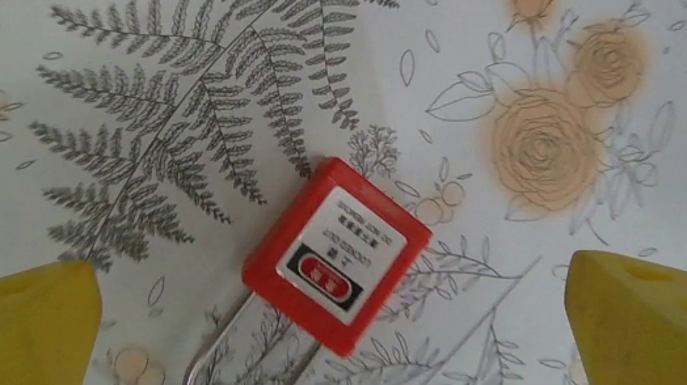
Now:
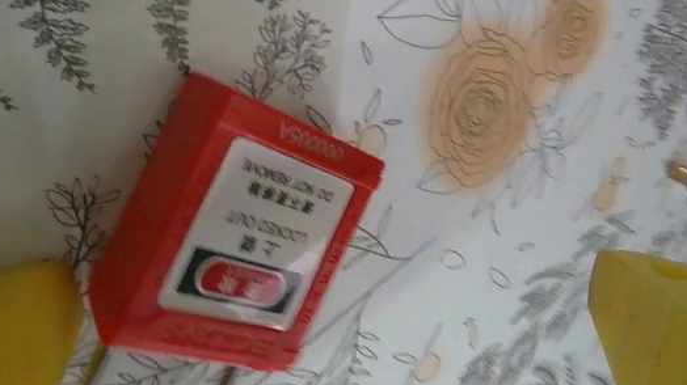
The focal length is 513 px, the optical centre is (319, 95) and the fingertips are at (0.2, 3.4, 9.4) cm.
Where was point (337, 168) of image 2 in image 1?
[396, 222]
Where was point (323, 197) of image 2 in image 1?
[384, 240]
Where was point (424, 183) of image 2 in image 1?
[511, 215]
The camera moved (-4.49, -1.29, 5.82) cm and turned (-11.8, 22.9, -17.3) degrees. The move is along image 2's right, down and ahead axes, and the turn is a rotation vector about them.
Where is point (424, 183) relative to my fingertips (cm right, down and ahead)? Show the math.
Same point in image 1: (511, 215)
Lens distortion: small
Without the rotation = (511, 215) rotated by (11.8, -22.9, 17.3) degrees = (273, 122)
Shift in x = 273 - 424 = -151 px
Pixels from centre = 273 - 319 = -46 px
Depth = (focal length × move right - pixels from centre × move ahead) / shift = (513 × (-4.49) - (-46) × 5.82) / (-151) = (-2303.37 - (-267.72)) / (-151) = -2035.65 / (-151) = 13.5 cm
Right of the camera = (x - centre x) × depth / focal length = (424 - 319) × 13.5 / 513 = 2.8 cm
Down from the camera = (y - centre y) × depth / focal length = (183 - 95) × 13.5 / 513 = 2.3 cm
Offset = (right, down, depth) - fingertips = (2.8, 2.3, 13.5) - (0.2, 3.4, 9.4) = (2.6, -1.1, 4.1) cm
Is that point where the fingertips would close? no
